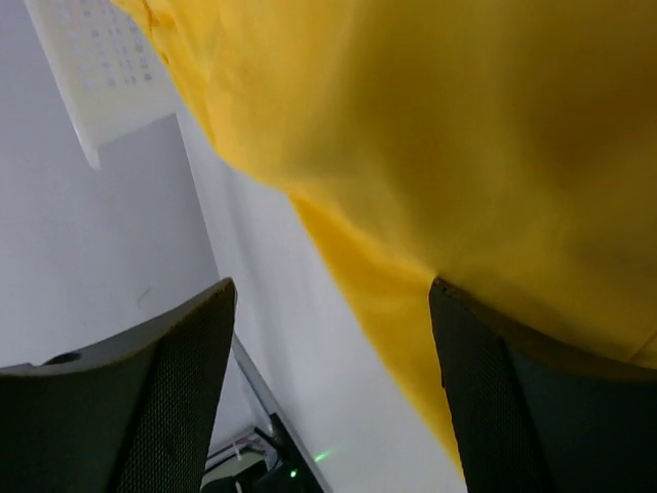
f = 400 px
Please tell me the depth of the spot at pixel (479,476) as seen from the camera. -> The depth is 10.0 cm.
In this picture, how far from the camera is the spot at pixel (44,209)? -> The spot at pixel (44,209) sits about 51.8 cm away.
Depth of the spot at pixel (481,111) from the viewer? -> It's about 10.0 cm away.
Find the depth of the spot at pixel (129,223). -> Looks like 58.0 cm.
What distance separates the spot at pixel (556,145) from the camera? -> I'd estimate 8.8 cm.
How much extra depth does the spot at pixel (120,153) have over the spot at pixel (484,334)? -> 44.9 cm, approximately.
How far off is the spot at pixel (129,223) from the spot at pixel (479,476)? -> That's roughly 59.1 cm.
